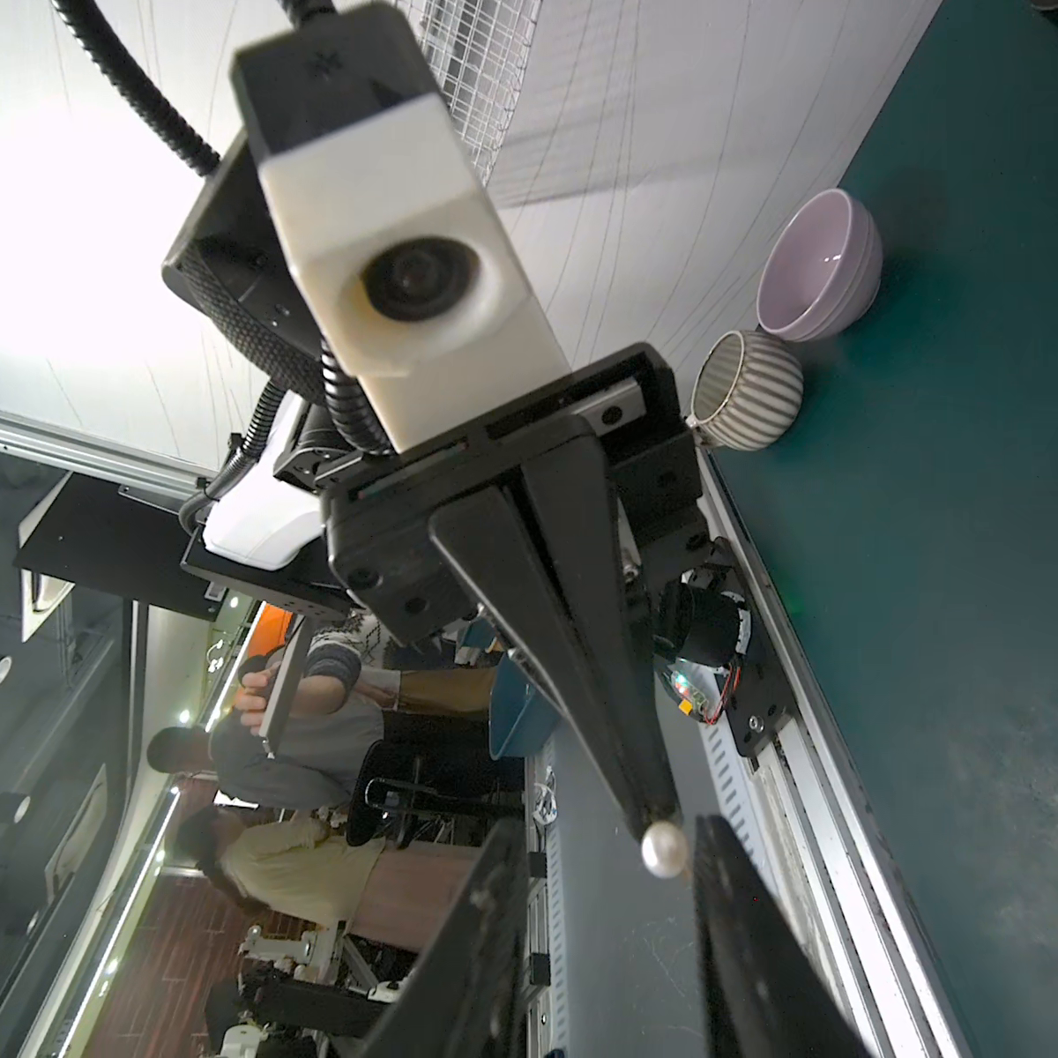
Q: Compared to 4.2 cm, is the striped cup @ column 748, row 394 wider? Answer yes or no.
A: yes
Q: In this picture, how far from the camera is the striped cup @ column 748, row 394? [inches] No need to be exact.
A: 20 in
